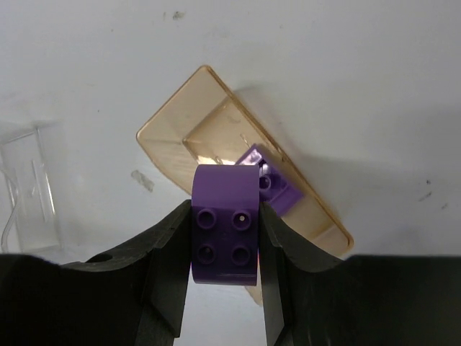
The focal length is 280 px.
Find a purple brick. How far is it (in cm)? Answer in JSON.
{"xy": [224, 237], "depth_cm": 12.8}
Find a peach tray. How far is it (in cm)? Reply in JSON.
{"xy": [186, 133], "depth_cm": 27.5}
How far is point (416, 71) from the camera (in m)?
0.217
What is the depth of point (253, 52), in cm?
25.4
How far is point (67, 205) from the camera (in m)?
0.327
